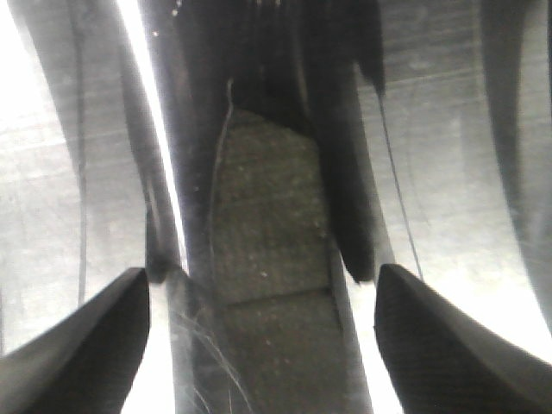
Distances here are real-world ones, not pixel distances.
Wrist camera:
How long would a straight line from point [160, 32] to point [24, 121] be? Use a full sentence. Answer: Point [24, 121] lies at a distance from point [160, 32] of about 46 millimetres.
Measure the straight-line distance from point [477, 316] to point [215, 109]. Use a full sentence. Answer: The real-world distance between point [477, 316] and point [215, 109] is approximately 88 millimetres.
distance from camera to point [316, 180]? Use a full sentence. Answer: From the lens, point [316, 180] is about 118 millimetres away.
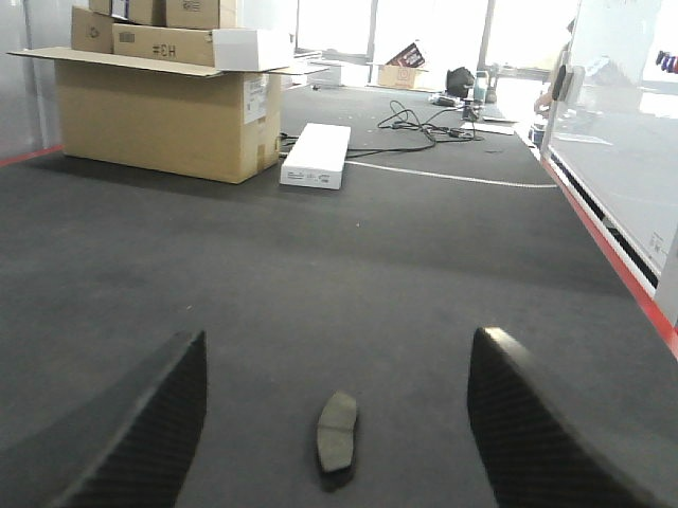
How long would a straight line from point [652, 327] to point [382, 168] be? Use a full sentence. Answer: Point [382, 168] lies at a distance from point [652, 327] of about 829 millimetres.
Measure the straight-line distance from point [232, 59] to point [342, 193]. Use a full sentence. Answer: The real-world distance between point [232, 59] and point [342, 193] is approximately 362 millimetres.
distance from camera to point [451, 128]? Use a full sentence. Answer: From the lens, point [451, 128] is about 2068 millimetres away.
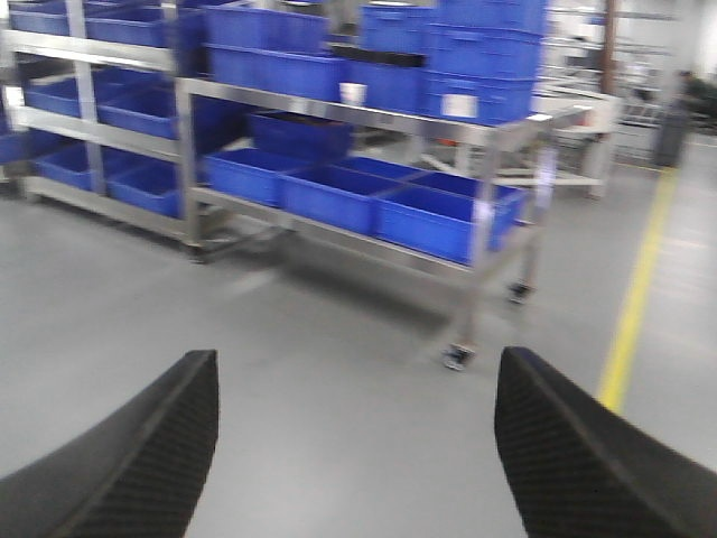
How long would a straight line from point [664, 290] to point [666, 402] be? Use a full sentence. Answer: Point [666, 402] lies at a distance from point [664, 290] of about 1151 millimetres.
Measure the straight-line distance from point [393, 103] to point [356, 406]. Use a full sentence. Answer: The real-world distance between point [393, 103] and point [356, 406] is approximately 1090 millimetres.
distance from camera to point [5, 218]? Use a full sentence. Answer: From the lens, point [5, 218] is about 3123 millimetres away.
